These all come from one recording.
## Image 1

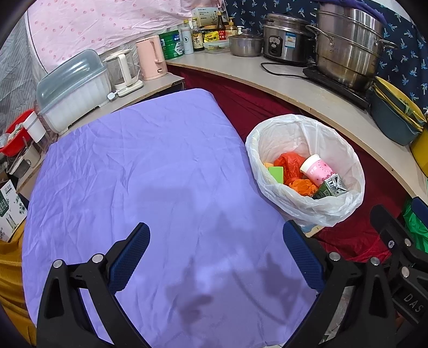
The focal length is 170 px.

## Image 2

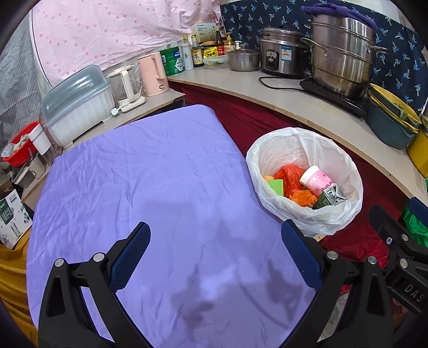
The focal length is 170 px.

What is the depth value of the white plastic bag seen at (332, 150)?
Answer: About 33.4 cm.
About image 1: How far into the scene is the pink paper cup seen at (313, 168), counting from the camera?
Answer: About 34.4 cm.
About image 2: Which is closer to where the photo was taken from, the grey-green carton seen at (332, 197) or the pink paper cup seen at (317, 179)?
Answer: The grey-green carton.
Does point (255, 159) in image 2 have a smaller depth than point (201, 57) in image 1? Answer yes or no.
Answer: Yes.
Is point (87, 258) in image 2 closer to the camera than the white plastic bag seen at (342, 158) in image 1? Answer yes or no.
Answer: Yes.
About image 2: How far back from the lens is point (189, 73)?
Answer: About 83.2 cm.
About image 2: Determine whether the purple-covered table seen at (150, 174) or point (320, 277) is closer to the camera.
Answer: Point (320, 277).
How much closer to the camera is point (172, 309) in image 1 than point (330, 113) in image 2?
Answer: 24.3 cm.
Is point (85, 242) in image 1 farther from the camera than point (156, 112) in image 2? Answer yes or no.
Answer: No.
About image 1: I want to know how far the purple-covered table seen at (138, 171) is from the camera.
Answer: About 31.7 cm.
